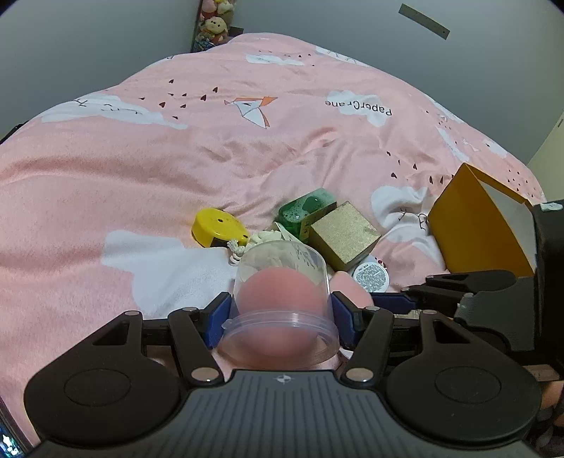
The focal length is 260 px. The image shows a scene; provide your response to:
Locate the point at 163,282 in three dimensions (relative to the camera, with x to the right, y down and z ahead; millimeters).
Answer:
(-72, 28, 144)

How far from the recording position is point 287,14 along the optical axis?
1.525 metres

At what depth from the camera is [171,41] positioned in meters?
1.375

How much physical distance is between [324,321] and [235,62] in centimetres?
66.4

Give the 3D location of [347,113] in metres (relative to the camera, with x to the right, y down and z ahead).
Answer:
(0.151, -0.287, 0.561)

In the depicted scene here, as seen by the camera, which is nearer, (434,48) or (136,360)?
(136,360)

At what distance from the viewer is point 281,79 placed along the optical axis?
0.571 meters

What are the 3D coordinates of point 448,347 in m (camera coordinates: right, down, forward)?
(0.051, 0.034, 0.064)

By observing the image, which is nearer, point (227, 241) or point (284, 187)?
point (227, 241)

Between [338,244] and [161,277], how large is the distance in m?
0.188

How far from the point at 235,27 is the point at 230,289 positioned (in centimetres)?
233.8

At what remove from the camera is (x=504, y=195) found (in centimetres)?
35.1

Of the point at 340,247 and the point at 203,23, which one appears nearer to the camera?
the point at 340,247

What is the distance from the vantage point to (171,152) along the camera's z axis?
0.825ft

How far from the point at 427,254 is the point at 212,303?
1.006ft

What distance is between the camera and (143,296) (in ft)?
0.421

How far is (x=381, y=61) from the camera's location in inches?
65.90

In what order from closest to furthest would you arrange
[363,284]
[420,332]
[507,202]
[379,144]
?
[420,332]
[363,284]
[507,202]
[379,144]

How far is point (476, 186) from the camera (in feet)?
0.945

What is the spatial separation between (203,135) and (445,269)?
0.390 metres

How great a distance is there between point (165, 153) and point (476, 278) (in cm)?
30.6

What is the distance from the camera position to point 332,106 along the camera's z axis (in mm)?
572

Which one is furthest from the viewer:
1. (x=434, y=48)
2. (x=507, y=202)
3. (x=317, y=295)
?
(x=434, y=48)
